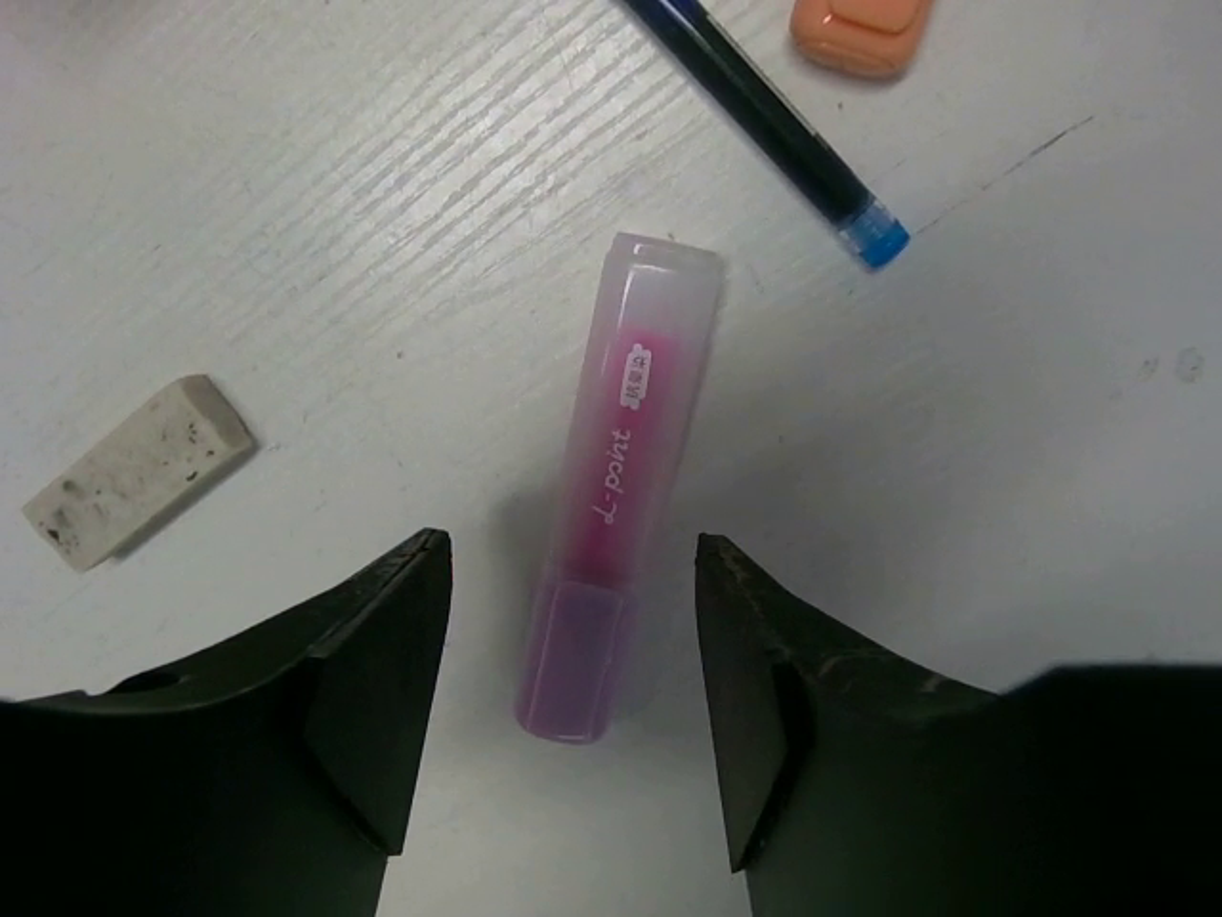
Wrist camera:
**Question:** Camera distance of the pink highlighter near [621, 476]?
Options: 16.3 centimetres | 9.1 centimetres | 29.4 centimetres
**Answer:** 16.3 centimetres

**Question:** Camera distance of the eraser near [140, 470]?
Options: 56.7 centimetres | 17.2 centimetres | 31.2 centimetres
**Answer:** 17.2 centimetres

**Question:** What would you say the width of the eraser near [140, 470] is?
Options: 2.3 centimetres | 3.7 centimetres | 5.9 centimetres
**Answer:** 2.3 centimetres

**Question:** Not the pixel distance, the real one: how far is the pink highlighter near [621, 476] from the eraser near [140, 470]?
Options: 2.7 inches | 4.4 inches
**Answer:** 4.4 inches

